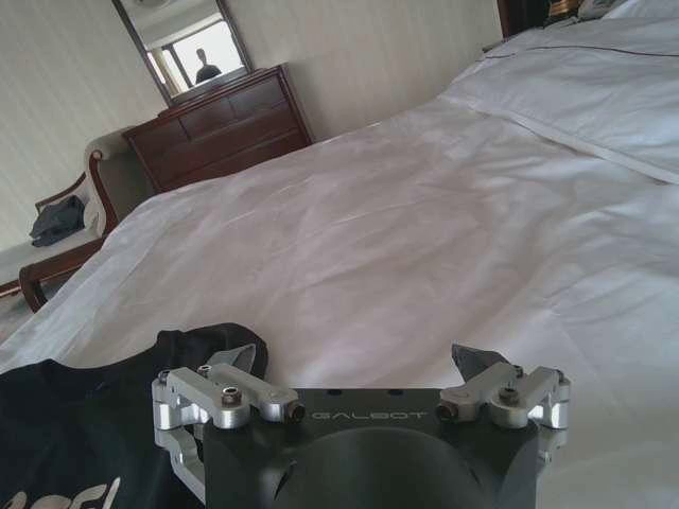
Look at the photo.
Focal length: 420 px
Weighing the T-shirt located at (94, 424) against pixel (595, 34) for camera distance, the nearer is the T-shirt located at (94, 424).
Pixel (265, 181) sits 111.9 cm from the camera.
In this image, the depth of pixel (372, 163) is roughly 90.9 cm.
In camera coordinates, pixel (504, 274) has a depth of 43.8 cm.
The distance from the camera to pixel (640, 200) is 44.4 cm.
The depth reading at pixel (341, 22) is 296.7 cm.
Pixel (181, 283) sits 72.4 cm from the camera.
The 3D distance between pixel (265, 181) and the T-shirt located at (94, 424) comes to 77.8 cm.
